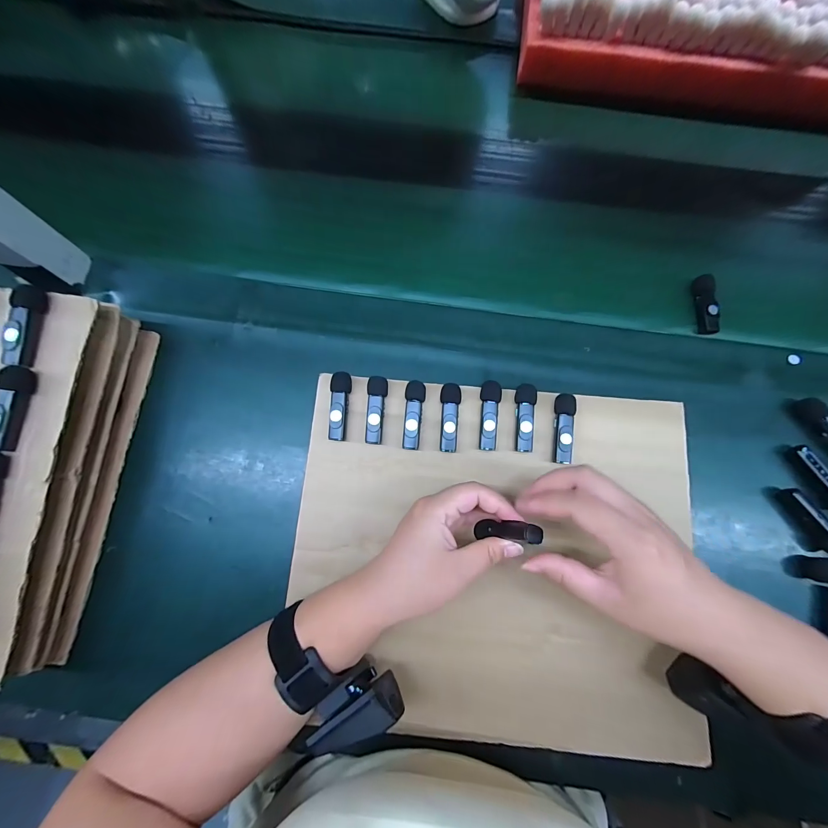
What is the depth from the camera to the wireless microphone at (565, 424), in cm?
32.7
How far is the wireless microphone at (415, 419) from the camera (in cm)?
32.9
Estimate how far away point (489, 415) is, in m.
0.324
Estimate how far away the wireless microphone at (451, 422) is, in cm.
32.8
